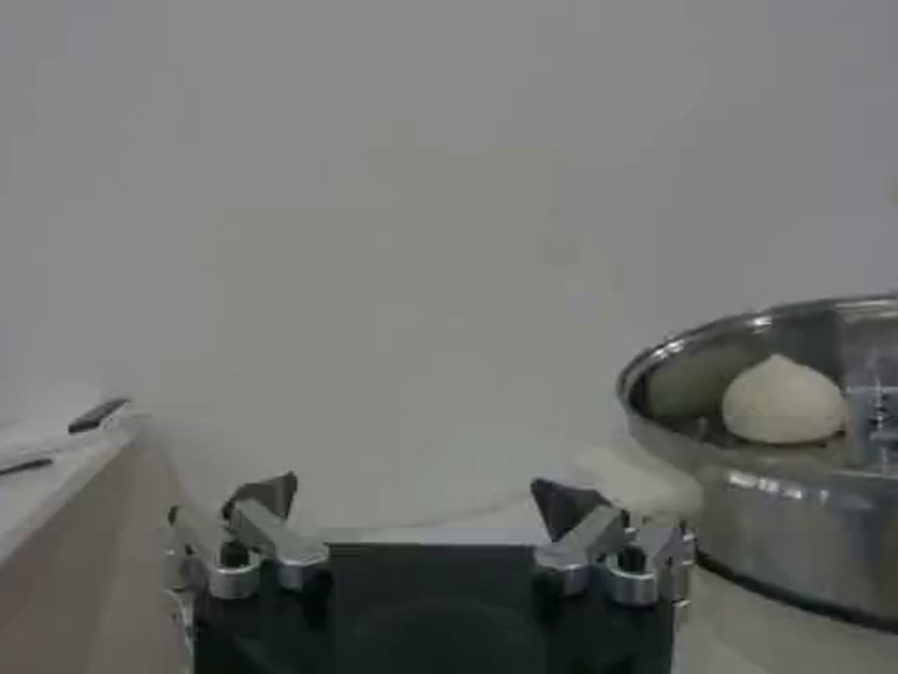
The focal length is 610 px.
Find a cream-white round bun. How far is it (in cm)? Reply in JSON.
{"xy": [783, 405], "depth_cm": 41.7}
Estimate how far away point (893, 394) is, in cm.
44.8
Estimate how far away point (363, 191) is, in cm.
65.0
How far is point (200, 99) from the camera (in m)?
0.636
